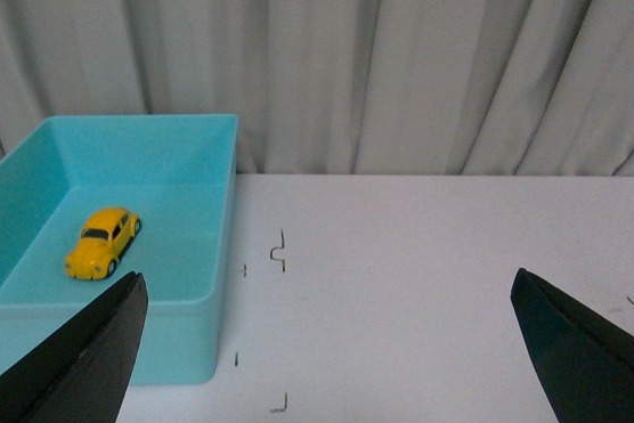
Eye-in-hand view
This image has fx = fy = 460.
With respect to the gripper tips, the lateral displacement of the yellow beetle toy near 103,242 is 18.3 centimeters to the left.
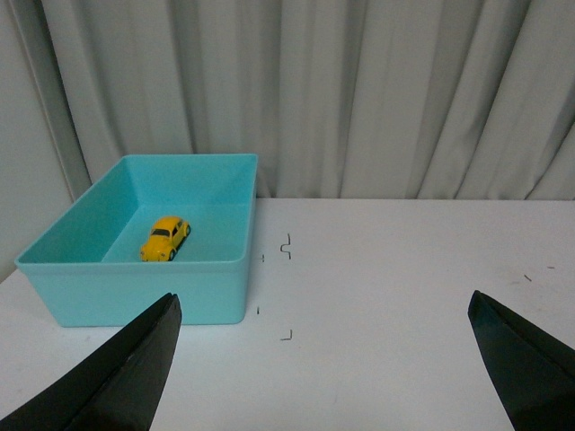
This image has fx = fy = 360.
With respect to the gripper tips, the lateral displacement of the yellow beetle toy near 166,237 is 17.7 centimeters to the left.
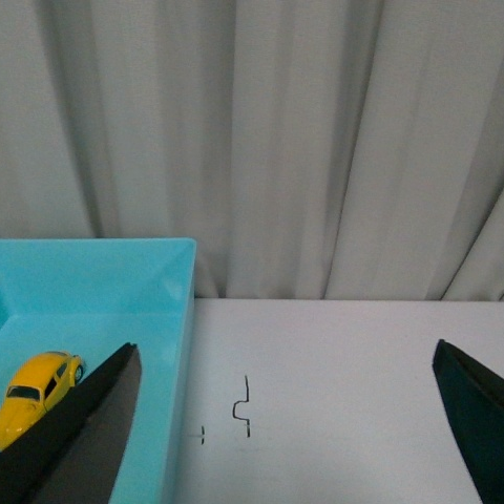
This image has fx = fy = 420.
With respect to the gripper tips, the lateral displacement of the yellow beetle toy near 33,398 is 18.8 centimeters to the left.
